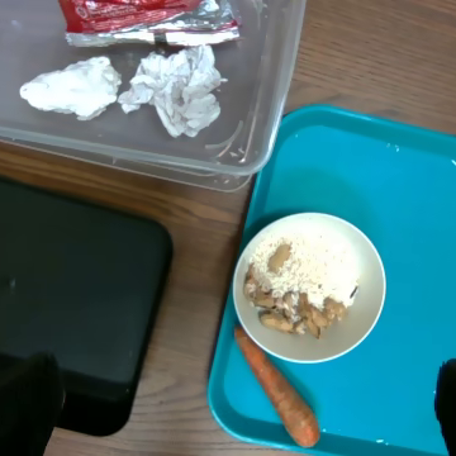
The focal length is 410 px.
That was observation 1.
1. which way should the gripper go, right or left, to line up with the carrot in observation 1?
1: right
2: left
1: right
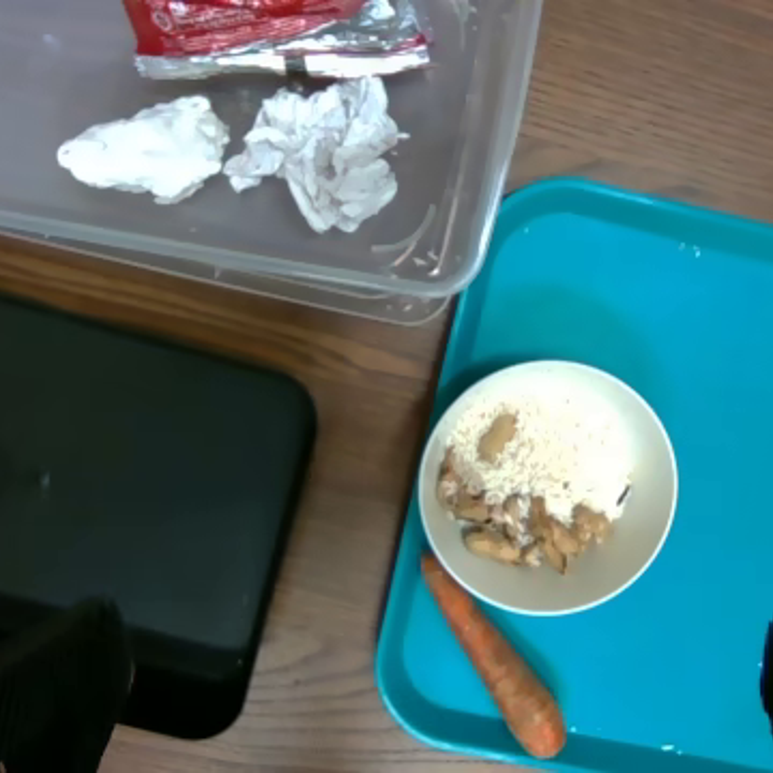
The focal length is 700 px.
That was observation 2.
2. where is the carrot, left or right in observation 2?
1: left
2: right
2: right
